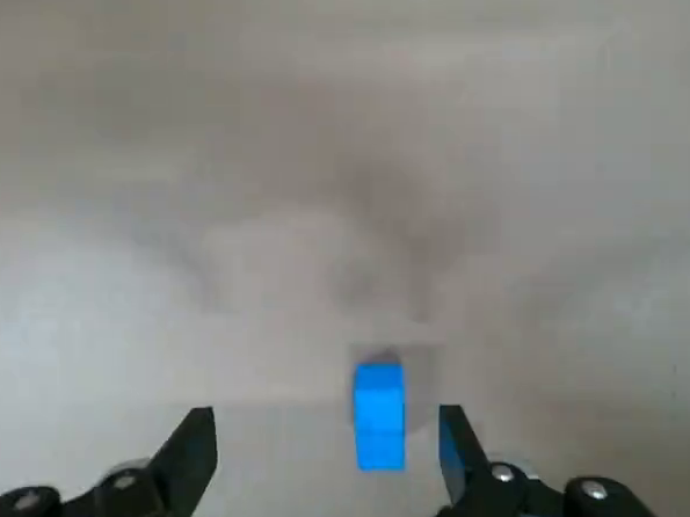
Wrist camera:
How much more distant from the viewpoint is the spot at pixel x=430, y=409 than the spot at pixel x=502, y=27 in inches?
1.8
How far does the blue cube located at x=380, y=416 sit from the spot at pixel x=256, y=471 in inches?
3.2
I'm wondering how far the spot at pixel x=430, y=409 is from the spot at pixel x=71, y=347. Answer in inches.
6.3
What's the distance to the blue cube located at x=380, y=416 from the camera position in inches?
6.7
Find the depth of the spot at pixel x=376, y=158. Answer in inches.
6.5
